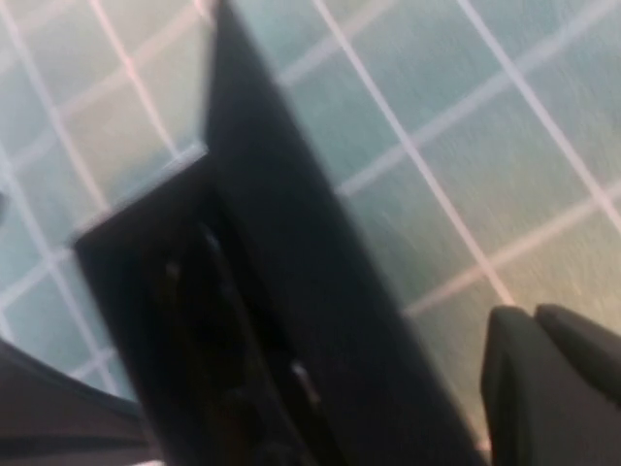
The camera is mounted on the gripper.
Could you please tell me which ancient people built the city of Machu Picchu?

The Inca.

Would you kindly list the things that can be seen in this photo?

There is a dark, open case-like object, a blue-green surface with a grid of pale lines, and dark gripper parts at the edges.

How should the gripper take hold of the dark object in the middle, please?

Gently, by its outer edges.

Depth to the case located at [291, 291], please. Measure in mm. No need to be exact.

The camera is 189 millimeters from the case located at [291, 291].

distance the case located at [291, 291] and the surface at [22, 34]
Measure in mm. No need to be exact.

Best guess: 194 millimeters.

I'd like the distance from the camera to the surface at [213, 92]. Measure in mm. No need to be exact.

I'd say 237 millimeters.

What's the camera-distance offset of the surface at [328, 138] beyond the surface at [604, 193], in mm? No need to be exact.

The surface at [328, 138] sits 34 millimeters further back.

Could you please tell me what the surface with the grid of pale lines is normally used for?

If it is tiling, as it appears to be, it normally gives a surface a hard covering that is easy to clean.

